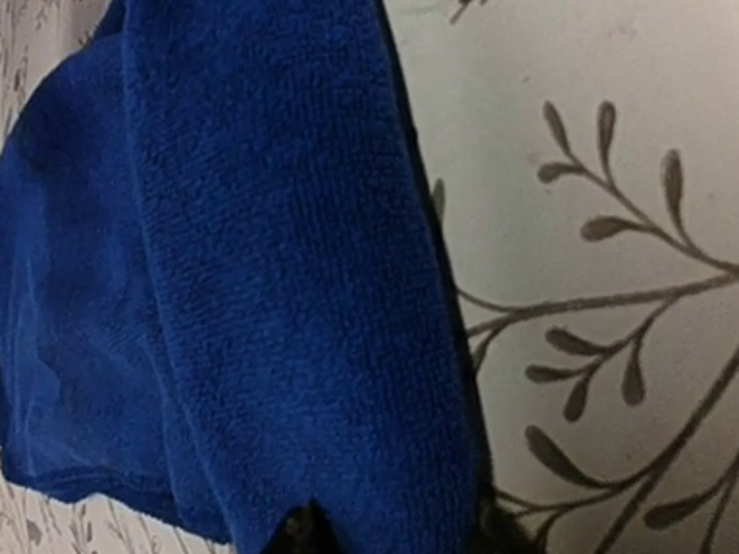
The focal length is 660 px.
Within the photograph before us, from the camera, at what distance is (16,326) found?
23.9 cm

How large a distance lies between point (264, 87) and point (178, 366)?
4.7cm

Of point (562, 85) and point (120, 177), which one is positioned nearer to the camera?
point (562, 85)

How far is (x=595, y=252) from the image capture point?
0.274ft

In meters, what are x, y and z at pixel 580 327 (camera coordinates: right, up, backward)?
(0.028, -0.007, -0.086)

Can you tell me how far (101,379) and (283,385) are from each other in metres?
0.10

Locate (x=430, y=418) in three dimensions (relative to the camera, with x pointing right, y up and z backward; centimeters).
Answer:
(0.9, -2.0, -9.2)

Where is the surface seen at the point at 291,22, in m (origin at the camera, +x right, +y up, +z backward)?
(-0.013, 0.040, -0.099)

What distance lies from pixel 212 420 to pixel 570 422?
0.06m

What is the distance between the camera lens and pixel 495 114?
3.66 inches

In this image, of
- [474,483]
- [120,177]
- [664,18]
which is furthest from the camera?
[120,177]

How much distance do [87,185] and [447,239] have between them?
0.396 ft

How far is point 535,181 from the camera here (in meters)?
0.09

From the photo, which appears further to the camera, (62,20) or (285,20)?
(62,20)

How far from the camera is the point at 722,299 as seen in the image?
71mm

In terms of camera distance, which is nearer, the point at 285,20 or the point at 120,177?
the point at 285,20

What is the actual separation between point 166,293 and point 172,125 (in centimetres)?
2.8

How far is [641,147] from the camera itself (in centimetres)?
7.7

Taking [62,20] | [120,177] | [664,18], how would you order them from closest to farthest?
[664,18]
[120,177]
[62,20]

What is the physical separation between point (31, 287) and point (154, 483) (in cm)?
9.8

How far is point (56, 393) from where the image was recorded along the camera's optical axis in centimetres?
20.5

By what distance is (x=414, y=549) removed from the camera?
0.09 meters

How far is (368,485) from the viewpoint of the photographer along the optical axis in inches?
3.57
